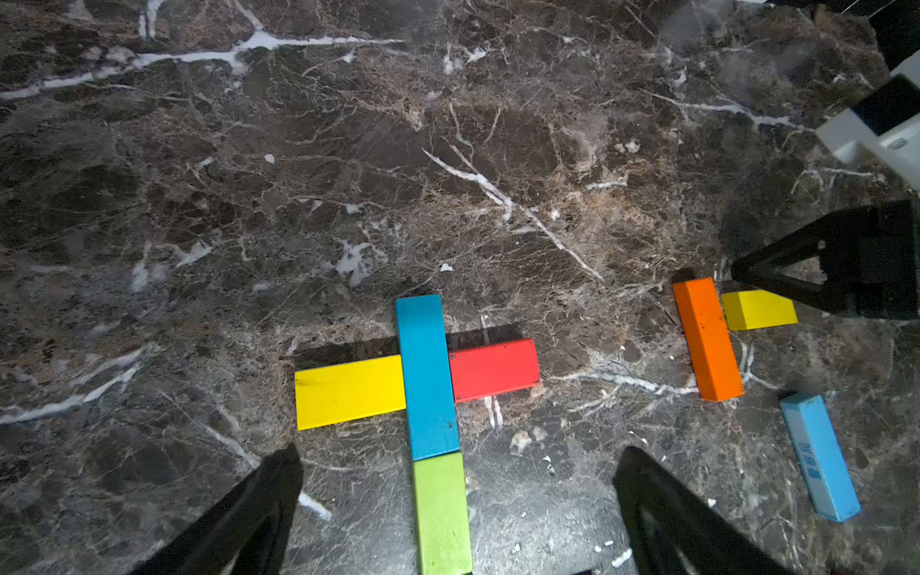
Question: Looking down the gripper's axis, how far ahead of the tips is the blue block near (419, 316)? (Unit: centimeters)
Answer: About 10.9 centimetres, forward only.

Question: Along the tool's pointing axis, how far past the tip is the yellow crossbar block near (356, 390)? (Unit: centimeters)
Answer: Close to 7.7 centimetres.

Question: Check whether the end effector's approach axis comes within 4 centimetres of the yellow crossbar block near (356, 390). Yes or no?
Answer: No

